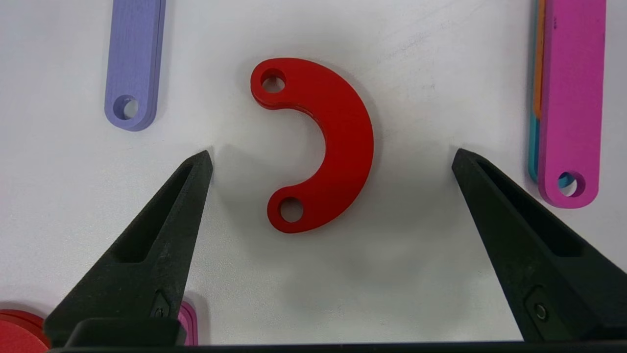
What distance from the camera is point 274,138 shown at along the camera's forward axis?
5.04 inches

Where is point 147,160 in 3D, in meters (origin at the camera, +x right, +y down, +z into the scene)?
(-0.067, -0.006, 0.129)

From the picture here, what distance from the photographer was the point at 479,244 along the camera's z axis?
0.122 metres

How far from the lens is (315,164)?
0.127 m

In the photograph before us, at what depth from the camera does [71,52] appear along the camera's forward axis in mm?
133

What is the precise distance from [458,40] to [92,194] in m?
0.163

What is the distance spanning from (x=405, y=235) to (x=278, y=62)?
8.3 centimetres

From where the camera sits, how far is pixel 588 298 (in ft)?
0.207

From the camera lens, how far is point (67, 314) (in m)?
0.062

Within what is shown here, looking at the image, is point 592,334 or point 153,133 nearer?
point 592,334

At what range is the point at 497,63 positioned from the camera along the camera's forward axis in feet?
0.418

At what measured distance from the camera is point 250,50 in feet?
0.430

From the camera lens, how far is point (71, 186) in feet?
0.423

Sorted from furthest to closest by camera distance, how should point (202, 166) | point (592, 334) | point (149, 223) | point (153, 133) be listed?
1. point (153, 133)
2. point (202, 166)
3. point (149, 223)
4. point (592, 334)

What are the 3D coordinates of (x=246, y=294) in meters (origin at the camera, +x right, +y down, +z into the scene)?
(-0.025, 0.047, 0.124)

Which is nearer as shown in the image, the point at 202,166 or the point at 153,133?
the point at 202,166

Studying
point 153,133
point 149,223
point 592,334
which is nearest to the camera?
point 592,334

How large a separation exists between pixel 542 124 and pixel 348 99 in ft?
0.242

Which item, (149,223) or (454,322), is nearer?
(149,223)

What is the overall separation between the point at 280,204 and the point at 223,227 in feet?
0.083

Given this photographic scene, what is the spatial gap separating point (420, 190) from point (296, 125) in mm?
56

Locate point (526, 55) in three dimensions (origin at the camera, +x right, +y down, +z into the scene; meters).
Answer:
(0.088, -0.048, 0.128)

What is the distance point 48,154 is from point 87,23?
0.058 meters
